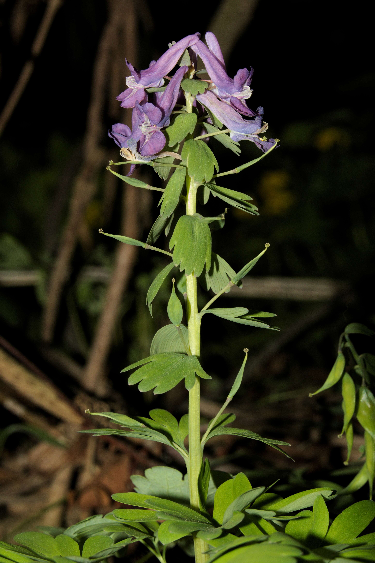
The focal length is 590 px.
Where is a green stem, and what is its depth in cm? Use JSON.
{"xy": [195, 391], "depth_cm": 15.7}
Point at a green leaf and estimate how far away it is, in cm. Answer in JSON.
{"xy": [166, 372], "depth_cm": 15.1}
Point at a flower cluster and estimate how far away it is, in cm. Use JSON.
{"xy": [166, 99], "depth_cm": 15.7}
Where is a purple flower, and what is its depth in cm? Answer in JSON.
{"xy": [148, 124], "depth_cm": 15.4}
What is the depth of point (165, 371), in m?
0.152
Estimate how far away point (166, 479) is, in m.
0.176
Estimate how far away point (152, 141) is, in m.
0.154
